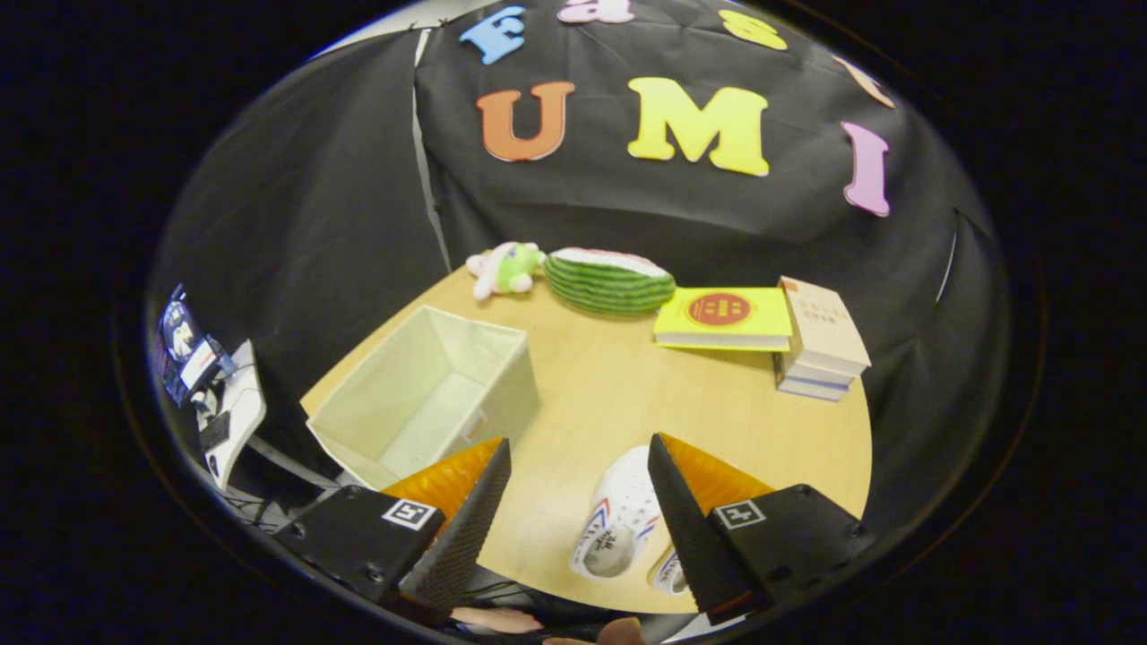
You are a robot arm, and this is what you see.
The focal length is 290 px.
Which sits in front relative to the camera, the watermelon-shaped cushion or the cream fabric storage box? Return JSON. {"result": "cream fabric storage box"}
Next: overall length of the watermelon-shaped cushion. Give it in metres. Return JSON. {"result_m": 0.276}
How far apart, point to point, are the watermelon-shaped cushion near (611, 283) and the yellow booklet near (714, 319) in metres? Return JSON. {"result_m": 0.214}
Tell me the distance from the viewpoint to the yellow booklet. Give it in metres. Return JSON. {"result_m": 0.510}
